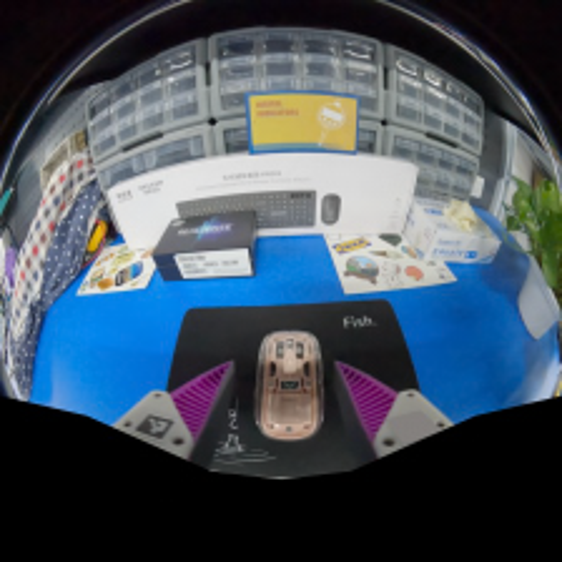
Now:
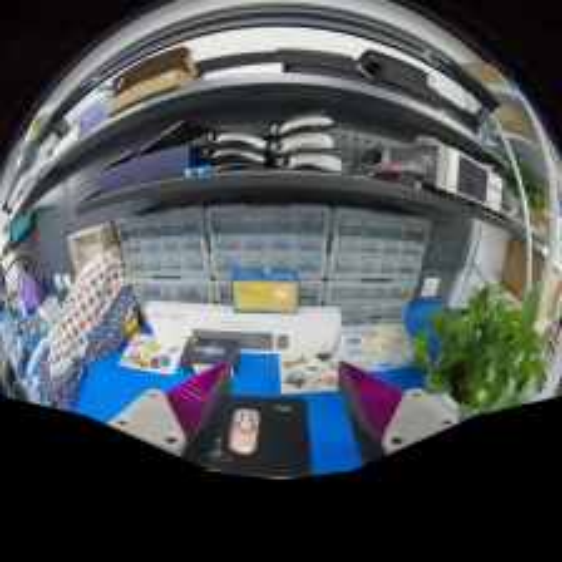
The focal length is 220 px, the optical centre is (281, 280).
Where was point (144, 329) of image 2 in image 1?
[115, 240]
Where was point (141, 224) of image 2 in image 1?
[115, 86]
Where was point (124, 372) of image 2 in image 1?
[83, 303]
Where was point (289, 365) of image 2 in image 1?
[345, 248]
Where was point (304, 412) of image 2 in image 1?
[395, 325]
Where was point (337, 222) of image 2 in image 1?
[391, 55]
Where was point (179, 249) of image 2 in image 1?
[163, 94]
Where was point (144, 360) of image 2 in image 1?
[107, 277]
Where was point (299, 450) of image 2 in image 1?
hidden
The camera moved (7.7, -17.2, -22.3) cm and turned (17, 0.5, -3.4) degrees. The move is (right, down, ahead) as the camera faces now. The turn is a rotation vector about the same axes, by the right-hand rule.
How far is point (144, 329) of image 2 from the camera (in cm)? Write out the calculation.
Match in image 1: (115, 240)
Lens distortion: too large to triangulate
Depth by eye ≈ 64.5 cm
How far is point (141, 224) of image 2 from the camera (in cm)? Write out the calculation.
Match in image 1: (115, 86)
Lens distortion: too large to triangulate
Depth by eye ≈ 48.3 cm
